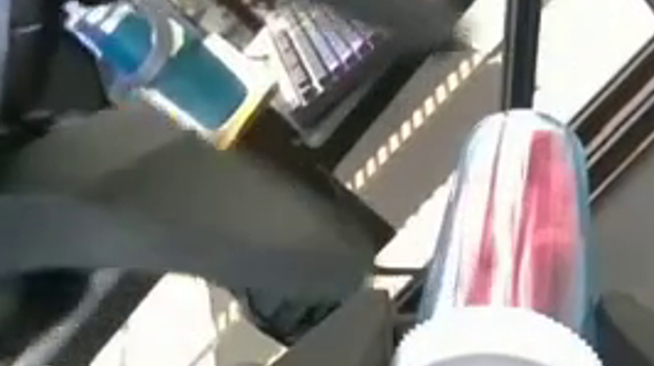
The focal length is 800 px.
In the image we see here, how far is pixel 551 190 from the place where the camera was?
0.378 feet

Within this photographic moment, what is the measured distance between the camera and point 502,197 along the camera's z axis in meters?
0.113

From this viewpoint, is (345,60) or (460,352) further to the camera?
(345,60)

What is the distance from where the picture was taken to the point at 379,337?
0.091 metres

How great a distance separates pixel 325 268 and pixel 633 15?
62.8cm

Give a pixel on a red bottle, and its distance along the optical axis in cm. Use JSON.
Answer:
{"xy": [507, 315], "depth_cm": 8.5}

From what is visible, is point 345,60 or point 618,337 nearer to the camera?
point 618,337

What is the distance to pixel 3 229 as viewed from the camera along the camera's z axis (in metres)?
0.141

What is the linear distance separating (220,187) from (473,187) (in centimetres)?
5.1

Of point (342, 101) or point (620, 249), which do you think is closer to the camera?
point (620, 249)

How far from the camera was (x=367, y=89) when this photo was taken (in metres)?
0.959

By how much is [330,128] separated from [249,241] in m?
0.838

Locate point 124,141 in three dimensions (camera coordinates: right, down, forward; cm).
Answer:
(-3.9, -0.8, 16.0)

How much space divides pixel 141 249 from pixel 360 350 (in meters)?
0.064

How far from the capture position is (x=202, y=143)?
6.44 inches

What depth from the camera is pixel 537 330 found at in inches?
3.30

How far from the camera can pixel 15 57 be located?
0.501ft

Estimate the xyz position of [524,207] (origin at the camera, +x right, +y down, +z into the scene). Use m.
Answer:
(0.028, 0.003, 0.110)
